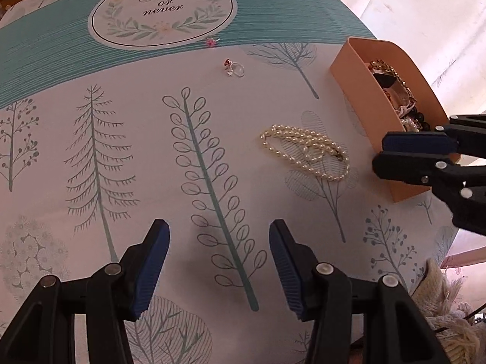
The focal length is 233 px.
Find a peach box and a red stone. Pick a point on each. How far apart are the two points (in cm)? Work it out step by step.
Peach box: at (358, 93), depth ≈ 20.2 cm
Red stone: at (235, 68), depth ≈ 21.7 cm
Gap in the image plane ≈ 13.0 cm
Depth gap = 21.7 - 20.2 = 1.5 cm
Straight-line distance = √(gap in the image plane² + depth gap²) = √(13.0² + 1.5²) = 13.1 cm
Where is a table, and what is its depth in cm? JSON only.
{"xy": [112, 48], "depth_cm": 21.6}
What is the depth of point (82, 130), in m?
0.178
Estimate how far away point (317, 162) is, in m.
0.189
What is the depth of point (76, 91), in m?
0.192
